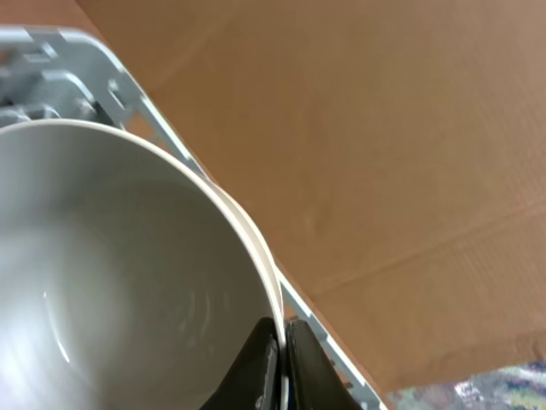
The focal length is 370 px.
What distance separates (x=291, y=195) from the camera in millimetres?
503

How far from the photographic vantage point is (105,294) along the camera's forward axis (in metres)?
0.15

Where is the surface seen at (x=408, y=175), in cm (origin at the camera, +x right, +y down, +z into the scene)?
(16.5, -3.5, 44.4)

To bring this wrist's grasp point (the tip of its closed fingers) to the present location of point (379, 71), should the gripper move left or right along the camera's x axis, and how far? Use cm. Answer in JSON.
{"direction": "right", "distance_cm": 11.7}

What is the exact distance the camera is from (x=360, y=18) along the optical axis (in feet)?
1.29

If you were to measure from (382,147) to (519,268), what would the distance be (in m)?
0.23

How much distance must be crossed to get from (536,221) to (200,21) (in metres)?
0.47

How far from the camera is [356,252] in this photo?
1.661 ft

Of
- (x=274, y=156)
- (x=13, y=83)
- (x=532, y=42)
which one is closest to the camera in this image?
(x=13, y=83)

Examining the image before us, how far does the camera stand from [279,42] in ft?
1.42

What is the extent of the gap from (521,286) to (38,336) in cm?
51.2

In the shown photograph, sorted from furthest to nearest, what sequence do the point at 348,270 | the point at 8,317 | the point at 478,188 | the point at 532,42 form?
1. the point at 348,270
2. the point at 478,188
3. the point at 532,42
4. the point at 8,317

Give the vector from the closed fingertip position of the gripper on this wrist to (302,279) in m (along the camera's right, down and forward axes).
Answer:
(0.042, 0.077, 0.459)

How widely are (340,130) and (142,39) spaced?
0.29 m

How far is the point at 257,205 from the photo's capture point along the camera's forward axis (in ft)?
1.73

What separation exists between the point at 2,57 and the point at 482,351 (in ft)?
2.05

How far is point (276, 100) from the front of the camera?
1.509ft

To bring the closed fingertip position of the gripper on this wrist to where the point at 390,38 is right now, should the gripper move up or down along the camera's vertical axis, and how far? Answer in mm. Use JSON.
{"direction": "up", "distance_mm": 214}

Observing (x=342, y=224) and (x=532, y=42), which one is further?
(x=342, y=224)

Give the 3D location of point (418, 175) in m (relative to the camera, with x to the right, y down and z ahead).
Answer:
(0.175, -0.035, 0.440)

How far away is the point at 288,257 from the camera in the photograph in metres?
0.55

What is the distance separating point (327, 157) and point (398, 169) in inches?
3.49

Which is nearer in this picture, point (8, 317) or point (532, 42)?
point (8, 317)

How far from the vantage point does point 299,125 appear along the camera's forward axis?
46.2 cm

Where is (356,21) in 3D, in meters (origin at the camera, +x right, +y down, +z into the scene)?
(0.091, -0.200, 0.397)

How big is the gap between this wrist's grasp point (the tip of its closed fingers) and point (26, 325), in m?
0.11
